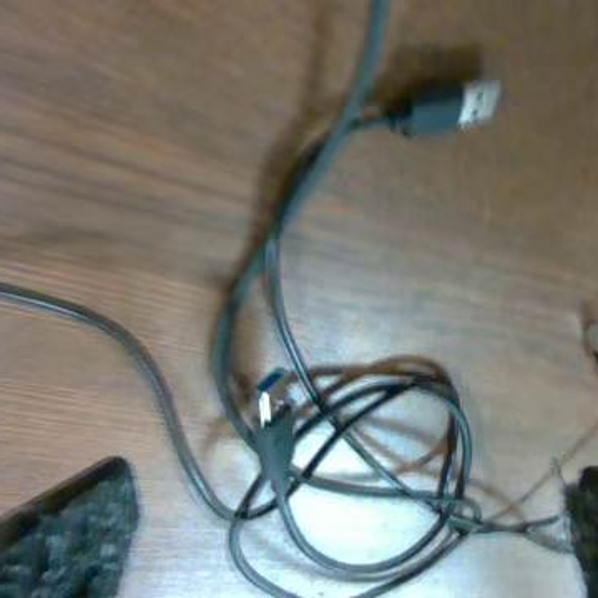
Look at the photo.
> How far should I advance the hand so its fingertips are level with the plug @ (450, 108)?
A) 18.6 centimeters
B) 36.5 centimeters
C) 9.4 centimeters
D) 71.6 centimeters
C) 9.4 centimeters
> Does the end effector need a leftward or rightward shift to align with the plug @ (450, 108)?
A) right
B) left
A) right
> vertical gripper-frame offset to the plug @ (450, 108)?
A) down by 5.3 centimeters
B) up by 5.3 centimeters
B) up by 5.3 centimeters
